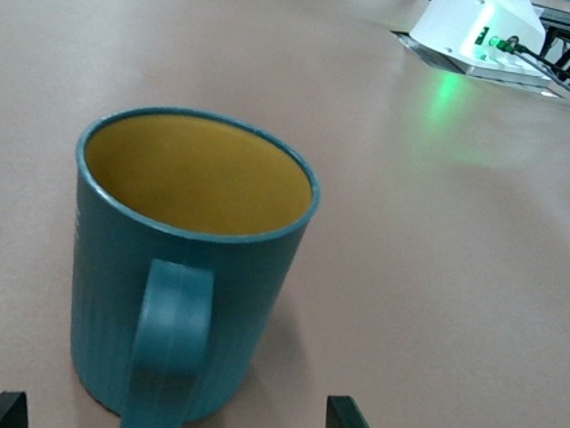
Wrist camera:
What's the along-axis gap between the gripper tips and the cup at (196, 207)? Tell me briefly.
60 mm in the pointing direction.

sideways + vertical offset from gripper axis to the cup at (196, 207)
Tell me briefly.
Move 4 mm to the right and 59 mm up to align with the cup at (196, 207).

